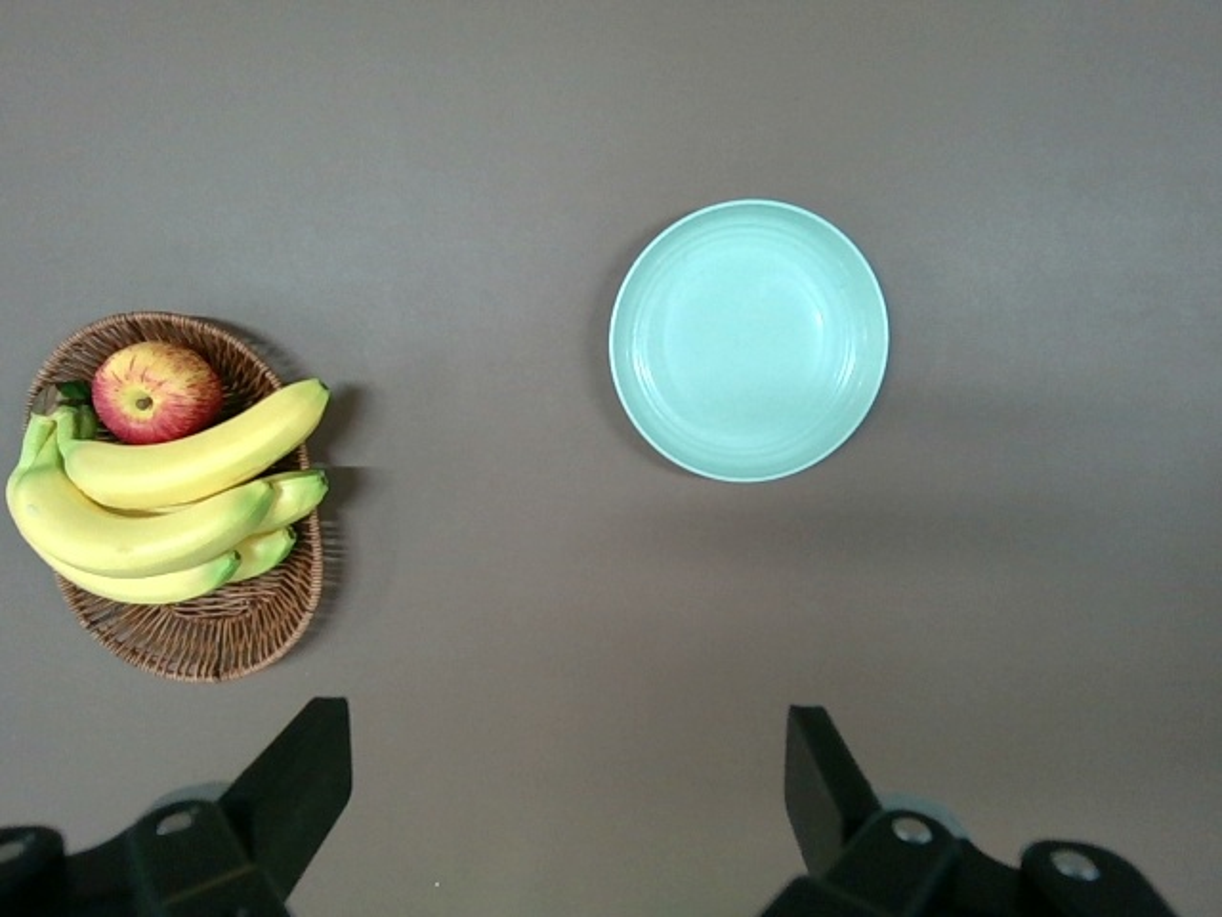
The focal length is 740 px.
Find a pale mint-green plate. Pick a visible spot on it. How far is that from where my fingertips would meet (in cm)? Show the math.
Where the fingertips would meet: at (570, 746), depth ≈ 16.4 cm
Pale mint-green plate: at (749, 319), depth ≈ 54.3 cm
Forward = object depth − fingertip depth = 54.3 − 16.4 = 37.9 cm
Right of the fingertips ≈ 10.7 cm
Down from the fingertips ≈ -17.0 cm
Total distance = √(forward² + right² + down²) = √(37.9² + 10.7² + (-17.0)²) = 42.9 cm
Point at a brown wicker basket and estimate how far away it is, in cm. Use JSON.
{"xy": [226, 635], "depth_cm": 57.8}
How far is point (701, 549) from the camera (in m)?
0.580
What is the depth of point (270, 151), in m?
0.523
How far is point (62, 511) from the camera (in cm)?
47.3
